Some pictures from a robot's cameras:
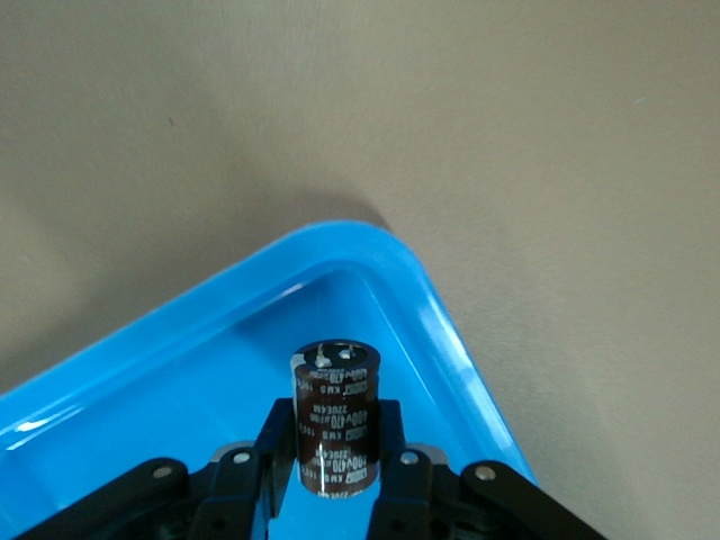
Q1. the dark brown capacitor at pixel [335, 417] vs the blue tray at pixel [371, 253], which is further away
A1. The farther one is the blue tray.

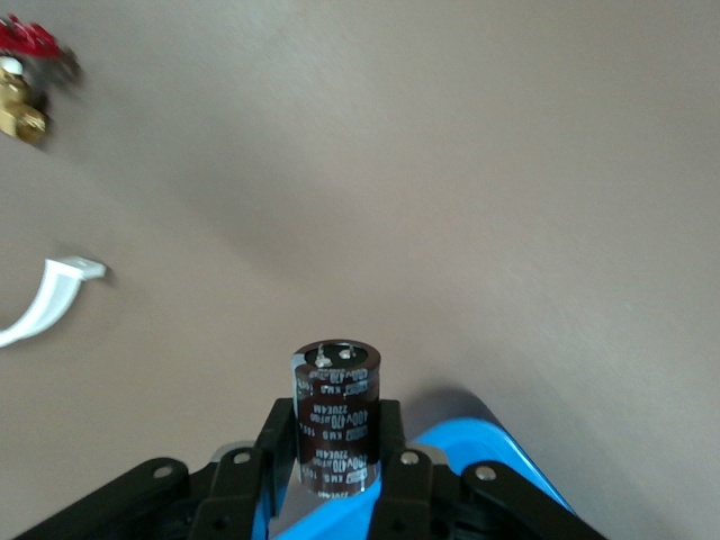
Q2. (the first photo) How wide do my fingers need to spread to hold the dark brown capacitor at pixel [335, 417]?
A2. roughly 0.028 m

